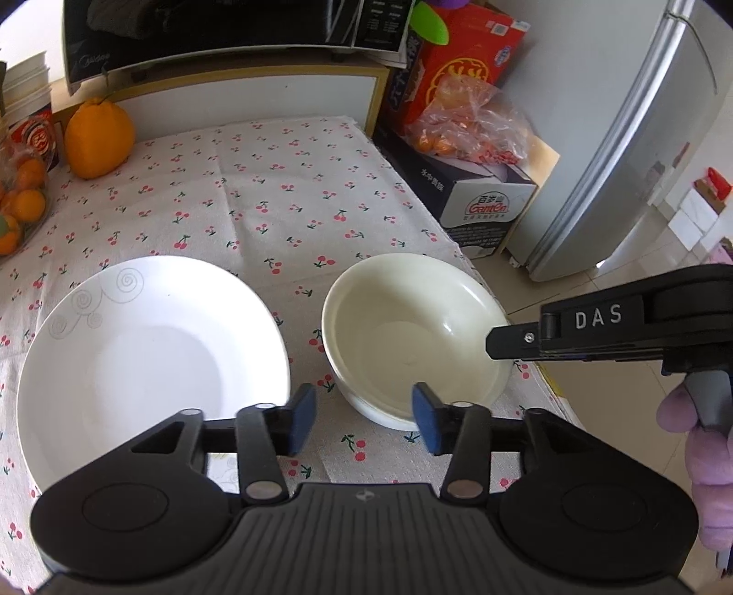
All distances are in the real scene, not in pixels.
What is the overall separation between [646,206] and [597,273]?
0.298 m

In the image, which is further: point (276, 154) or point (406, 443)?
point (276, 154)

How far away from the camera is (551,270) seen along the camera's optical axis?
0.761 metres

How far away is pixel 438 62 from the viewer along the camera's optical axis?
0.515 meters

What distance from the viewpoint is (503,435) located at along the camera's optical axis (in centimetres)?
8.7

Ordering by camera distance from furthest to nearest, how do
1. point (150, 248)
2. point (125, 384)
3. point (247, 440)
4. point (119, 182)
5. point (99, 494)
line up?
1. point (119, 182)
2. point (150, 248)
3. point (125, 384)
4. point (247, 440)
5. point (99, 494)

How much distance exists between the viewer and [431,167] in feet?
1.946

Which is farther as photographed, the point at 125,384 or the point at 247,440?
the point at 125,384

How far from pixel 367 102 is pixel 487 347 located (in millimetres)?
484

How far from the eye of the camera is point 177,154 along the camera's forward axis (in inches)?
13.39

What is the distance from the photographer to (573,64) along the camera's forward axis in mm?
462

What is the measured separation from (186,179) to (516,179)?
62.8 cm

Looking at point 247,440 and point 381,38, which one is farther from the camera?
point 381,38

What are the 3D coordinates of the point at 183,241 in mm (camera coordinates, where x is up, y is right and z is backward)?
(60, -157, -263)

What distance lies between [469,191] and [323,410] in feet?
1.747

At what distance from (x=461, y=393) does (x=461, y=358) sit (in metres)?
0.025

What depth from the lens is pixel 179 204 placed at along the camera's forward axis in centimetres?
28.9

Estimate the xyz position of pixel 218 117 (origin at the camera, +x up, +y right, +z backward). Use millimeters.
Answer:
(276, -207, -396)

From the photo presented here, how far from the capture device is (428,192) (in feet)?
2.055

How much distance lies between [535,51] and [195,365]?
84.8cm

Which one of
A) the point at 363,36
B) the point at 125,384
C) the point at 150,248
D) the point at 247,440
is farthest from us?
the point at 363,36

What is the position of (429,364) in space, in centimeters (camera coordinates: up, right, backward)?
(-3.3, 4.1, -20.9)

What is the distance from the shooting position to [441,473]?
19.4cm
